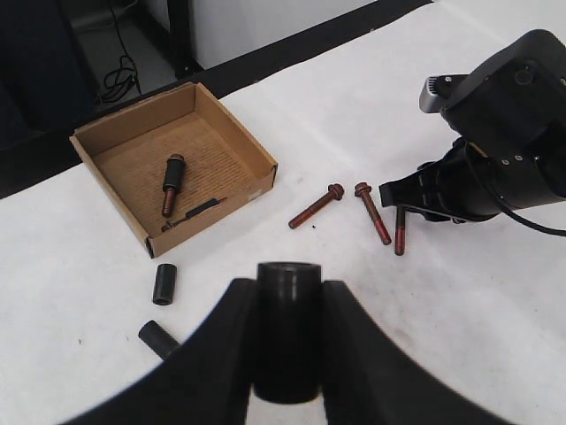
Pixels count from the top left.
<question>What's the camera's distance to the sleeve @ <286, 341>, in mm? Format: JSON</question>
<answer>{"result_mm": 107}</answer>
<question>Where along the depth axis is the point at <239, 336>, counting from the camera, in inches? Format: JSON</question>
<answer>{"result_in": 3.4}</answer>
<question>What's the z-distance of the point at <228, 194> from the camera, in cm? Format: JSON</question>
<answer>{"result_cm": 47.2}</answer>
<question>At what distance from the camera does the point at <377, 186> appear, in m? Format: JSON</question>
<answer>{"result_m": 0.501}</answer>
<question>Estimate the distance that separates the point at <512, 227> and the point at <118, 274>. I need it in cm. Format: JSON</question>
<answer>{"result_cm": 41.3}</answer>
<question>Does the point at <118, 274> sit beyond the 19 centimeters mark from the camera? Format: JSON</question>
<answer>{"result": true}</answer>
